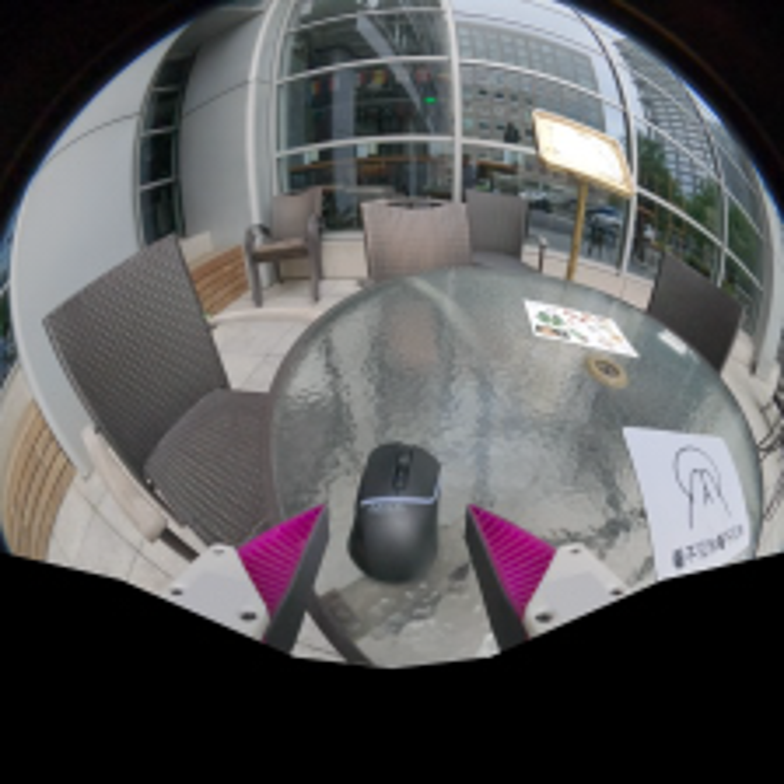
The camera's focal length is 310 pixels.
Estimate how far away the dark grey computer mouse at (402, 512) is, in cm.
21.0
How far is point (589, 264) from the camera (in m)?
2.294
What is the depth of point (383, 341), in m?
0.438
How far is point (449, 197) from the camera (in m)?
2.384
